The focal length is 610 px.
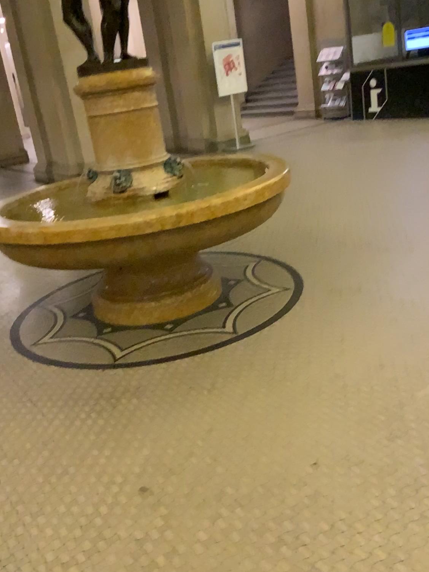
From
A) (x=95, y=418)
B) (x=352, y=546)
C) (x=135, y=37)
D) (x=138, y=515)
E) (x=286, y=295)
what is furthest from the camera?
(x=286, y=295)

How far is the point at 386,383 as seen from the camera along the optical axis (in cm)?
271

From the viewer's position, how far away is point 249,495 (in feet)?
7.07

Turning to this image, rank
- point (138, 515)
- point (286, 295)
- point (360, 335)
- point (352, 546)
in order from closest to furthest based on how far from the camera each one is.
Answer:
point (352, 546) → point (138, 515) → point (360, 335) → point (286, 295)

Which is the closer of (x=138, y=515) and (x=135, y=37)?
(x=138, y=515)

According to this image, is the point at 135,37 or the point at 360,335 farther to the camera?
the point at 135,37

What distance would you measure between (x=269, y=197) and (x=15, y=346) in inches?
69.3

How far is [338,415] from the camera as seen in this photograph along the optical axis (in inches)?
99.9

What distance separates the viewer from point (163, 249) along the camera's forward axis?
315 cm

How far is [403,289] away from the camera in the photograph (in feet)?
12.0

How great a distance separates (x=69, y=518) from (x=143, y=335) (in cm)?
148

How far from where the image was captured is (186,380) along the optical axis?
9.85 feet

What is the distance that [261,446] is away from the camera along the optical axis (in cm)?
241

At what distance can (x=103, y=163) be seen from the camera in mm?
3669

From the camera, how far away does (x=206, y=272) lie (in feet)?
14.0

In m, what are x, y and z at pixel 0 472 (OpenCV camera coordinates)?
(-0.87, 0.76, 2.48)

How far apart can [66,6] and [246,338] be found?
219 centimetres

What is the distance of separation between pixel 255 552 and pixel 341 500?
351 millimetres

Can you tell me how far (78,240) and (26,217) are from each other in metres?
0.55

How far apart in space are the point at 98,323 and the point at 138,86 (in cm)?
147

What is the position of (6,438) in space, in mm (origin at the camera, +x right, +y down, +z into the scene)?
(-930, 679, 2723)

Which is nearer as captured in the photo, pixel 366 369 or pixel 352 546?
pixel 352 546

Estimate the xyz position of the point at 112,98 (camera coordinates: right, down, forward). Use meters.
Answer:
(-0.60, -1.11, 3.51)
